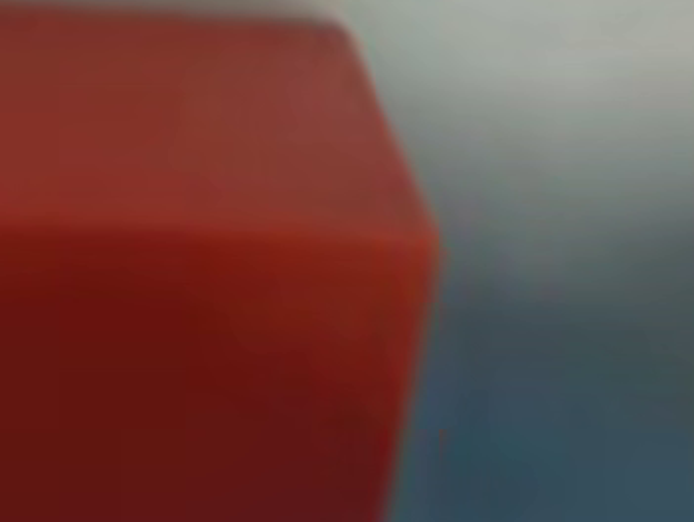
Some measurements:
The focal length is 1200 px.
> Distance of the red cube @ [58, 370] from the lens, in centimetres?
Around 8.6 cm.
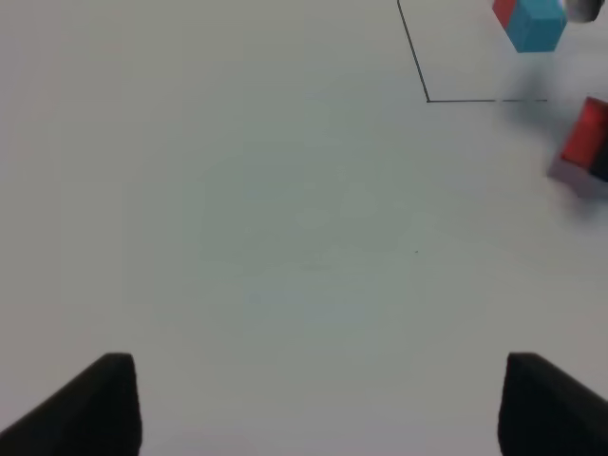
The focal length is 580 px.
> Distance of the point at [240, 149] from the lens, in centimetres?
Around 51.4 cm.
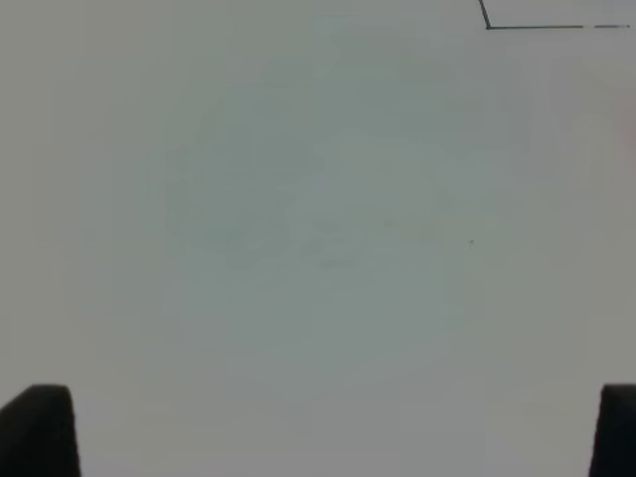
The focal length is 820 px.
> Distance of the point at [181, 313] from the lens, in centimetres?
Around 40.7 cm.
